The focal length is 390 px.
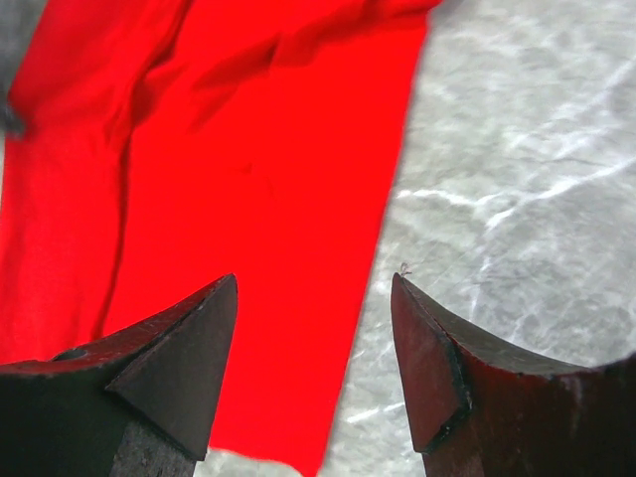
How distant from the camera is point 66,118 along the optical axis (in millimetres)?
277

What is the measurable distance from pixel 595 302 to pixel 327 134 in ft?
0.710

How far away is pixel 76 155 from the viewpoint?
28.0 cm

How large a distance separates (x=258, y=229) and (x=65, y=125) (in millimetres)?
158

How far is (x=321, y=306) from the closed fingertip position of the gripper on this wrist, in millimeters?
139

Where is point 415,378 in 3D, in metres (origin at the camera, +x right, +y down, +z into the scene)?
(0.024, 0.038, 0.105)

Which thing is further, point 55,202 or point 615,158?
point 55,202

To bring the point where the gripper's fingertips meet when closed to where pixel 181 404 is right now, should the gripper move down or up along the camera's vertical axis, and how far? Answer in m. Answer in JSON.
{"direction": "down", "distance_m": 0.022}

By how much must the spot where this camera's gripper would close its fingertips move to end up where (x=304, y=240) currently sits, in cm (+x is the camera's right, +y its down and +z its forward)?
(-1.0, -1.5, 12.8)

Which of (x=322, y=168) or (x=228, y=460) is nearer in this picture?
(x=322, y=168)

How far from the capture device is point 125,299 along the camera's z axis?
0.299 m

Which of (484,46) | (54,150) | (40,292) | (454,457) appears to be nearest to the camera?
(454,457)

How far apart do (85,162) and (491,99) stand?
28.5 cm

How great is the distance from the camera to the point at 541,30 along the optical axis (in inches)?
9.65

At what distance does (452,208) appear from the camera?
0.266 meters

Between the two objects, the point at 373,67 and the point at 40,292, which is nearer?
the point at 373,67

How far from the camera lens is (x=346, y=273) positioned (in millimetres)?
279

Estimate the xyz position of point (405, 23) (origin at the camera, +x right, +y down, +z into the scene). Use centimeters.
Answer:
(5.1, -13.6, 24.7)

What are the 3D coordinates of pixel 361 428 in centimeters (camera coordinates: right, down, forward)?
(2.7, 14.6, 29.6)

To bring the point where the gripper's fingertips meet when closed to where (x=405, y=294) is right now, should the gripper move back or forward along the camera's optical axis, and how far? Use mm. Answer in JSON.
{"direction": "back", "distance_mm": 29}

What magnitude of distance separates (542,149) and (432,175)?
2.84 inches

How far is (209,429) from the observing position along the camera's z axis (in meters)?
0.116

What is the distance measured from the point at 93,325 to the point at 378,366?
222 mm

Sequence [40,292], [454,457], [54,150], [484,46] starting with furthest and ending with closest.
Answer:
[40,292], [54,150], [484,46], [454,457]

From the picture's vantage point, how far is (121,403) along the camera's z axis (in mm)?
67

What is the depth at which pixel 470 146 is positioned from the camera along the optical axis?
0.851ft

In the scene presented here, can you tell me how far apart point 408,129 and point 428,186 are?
1.59 inches
